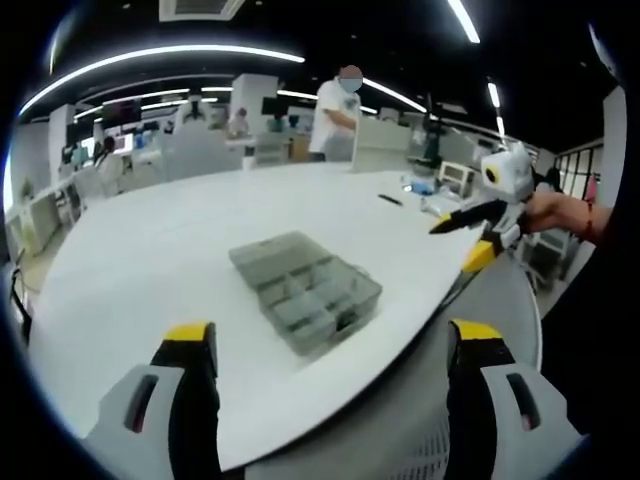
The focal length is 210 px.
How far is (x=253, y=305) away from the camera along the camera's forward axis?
0.318m

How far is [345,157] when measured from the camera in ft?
5.500

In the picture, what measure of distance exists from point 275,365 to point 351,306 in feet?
0.433

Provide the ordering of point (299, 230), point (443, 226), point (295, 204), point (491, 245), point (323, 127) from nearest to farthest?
point (491, 245), point (443, 226), point (299, 230), point (295, 204), point (323, 127)

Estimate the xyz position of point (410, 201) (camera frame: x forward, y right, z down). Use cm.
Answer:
(91.4, 37.2, -14.6)

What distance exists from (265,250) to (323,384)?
272 millimetres

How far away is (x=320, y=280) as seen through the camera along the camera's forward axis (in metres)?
0.341

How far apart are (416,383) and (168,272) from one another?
18.75 inches

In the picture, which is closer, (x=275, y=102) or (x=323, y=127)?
(x=323, y=127)

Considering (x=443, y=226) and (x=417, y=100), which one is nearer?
(x=443, y=226)

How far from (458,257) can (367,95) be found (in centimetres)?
501.1

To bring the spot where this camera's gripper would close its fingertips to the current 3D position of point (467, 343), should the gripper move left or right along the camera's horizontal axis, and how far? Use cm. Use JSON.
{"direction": "right", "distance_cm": 6.5}

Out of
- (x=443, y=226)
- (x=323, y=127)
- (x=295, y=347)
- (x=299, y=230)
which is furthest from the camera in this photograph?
(x=323, y=127)

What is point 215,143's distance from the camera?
1090 mm

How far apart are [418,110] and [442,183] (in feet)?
15.163

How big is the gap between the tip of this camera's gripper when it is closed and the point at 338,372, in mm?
170

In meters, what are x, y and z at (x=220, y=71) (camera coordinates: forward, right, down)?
(3.189, -2.384, -3.564)

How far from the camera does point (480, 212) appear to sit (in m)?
0.259

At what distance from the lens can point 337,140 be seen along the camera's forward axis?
1.582m

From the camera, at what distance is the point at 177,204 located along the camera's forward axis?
2.073ft

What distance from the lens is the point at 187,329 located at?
0.077 metres

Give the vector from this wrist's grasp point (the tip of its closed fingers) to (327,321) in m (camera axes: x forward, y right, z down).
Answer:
(0.130, 0.001, 0.061)

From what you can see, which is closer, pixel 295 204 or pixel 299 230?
pixel 299 230

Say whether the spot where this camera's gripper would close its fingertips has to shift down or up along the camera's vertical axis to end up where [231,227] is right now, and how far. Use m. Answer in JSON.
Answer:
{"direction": "up", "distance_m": 0.067}

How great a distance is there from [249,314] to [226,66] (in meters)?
5.231

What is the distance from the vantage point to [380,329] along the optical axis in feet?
0.992

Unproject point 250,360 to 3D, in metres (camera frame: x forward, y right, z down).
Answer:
(0.230, -0.103, 0.167)
